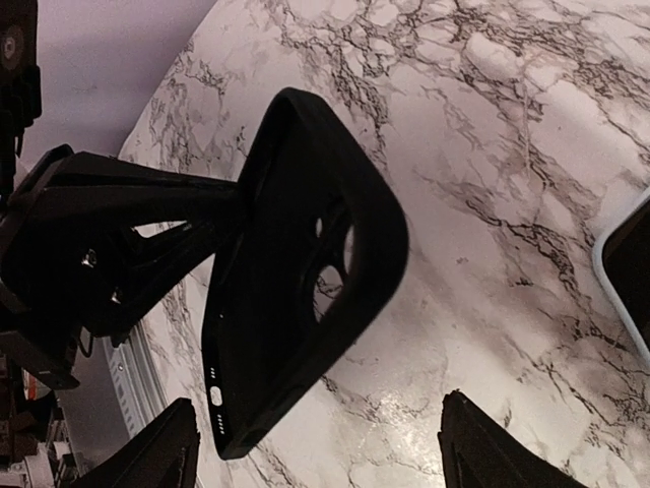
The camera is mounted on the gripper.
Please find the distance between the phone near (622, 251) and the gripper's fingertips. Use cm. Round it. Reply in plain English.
The gap between the jaw tips and the phone near (622, 251) is about 13 cm.
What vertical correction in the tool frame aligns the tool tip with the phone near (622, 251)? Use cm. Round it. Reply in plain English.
The TCP, moving up or down in the gripper's frame to center on the phone near (622, 251), needs to go 4 cm up.
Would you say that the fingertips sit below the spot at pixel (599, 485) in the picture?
No.
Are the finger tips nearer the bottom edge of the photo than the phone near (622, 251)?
Yes.
